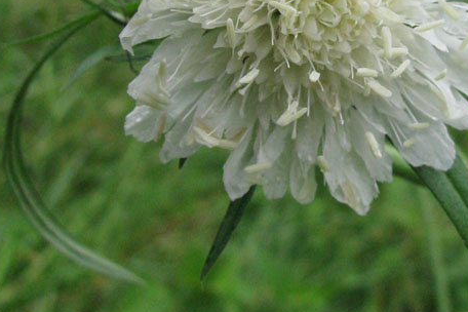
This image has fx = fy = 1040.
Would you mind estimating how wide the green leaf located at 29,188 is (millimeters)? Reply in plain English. In reality, the green leaf located at 29,188 is 3 mm wide.
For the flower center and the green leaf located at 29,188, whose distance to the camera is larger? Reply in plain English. Measured from the camera, the farther of the flower center and the green leaf located at 29,188 is the green leaf.
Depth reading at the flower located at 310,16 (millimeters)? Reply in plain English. The photo places the flower located at 310,16 at a depth of 113 mm.
